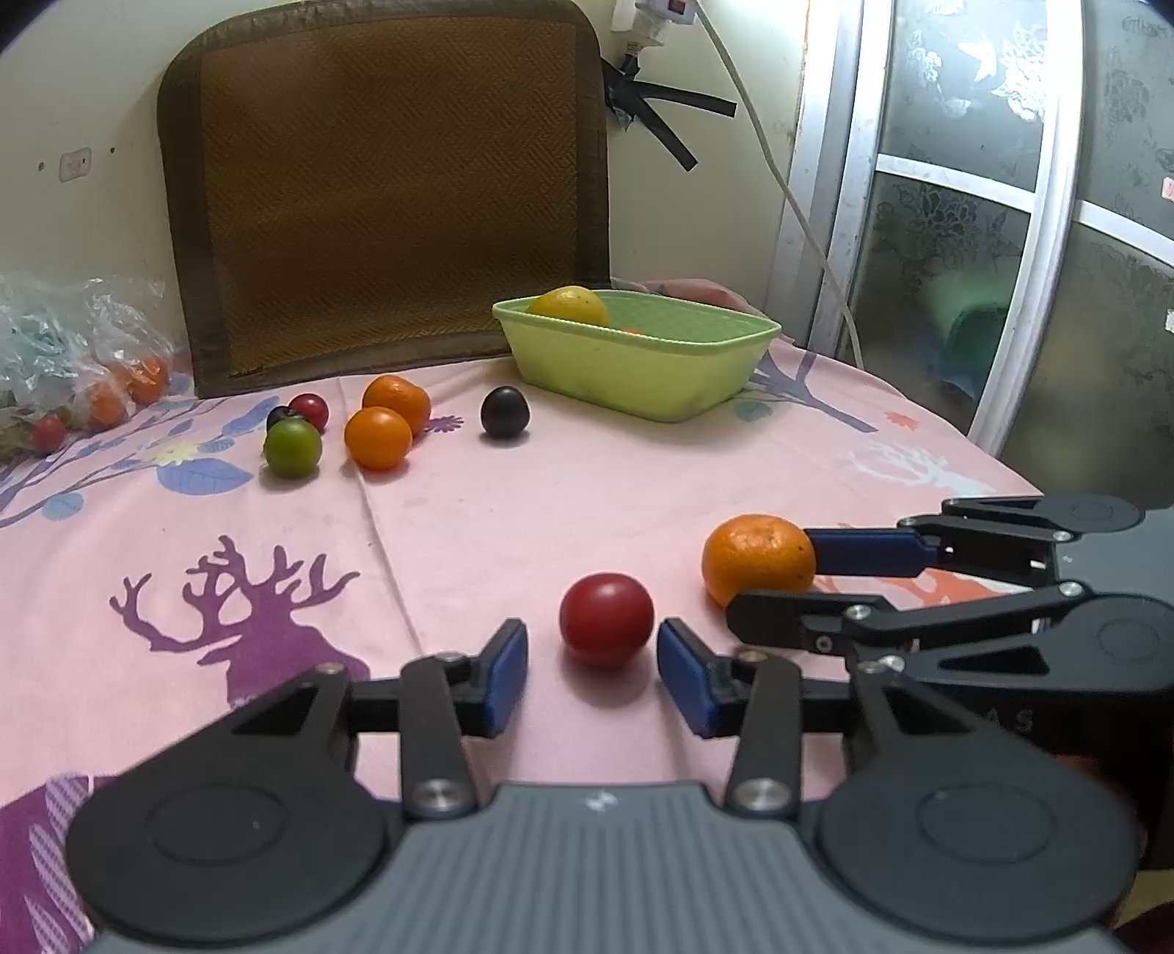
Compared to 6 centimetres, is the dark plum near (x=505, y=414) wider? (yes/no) No
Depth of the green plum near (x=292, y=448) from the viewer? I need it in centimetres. About 23.0 centimetres from the camera.
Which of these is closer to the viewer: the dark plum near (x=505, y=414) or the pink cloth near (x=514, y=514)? The pink cloth is in front.
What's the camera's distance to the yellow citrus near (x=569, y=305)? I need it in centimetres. The camera is 35.3 centimetres from the yellow citrus near (x=569, y=305).
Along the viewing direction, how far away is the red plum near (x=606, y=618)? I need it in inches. About 5.8 inches from the camera.
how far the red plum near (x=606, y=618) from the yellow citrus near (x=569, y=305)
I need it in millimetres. Roughly 265 millimetres.
